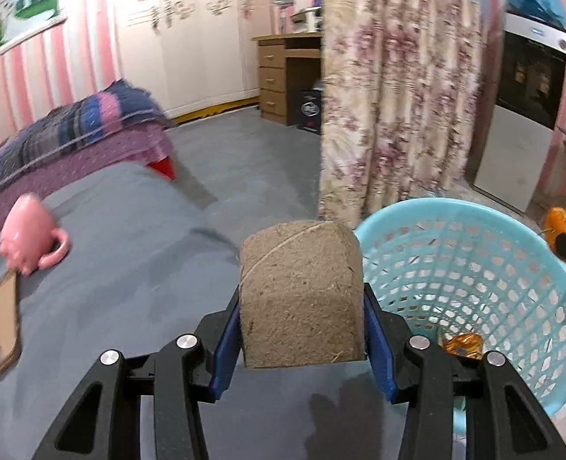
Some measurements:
Along the camera's viewing axis, pixel (232,18) is 1.98 m out.
Given pixel (277,112) and pixel (262,370), the farther one from the lens is pixel (277,112).
Of pixel (120,76) and pixel (438,299), the shallower in depth is pixel (438,299).
Checking pixel (308,151) against pixel (273,236), the farther from the camera turns out to be pixel (308,151).
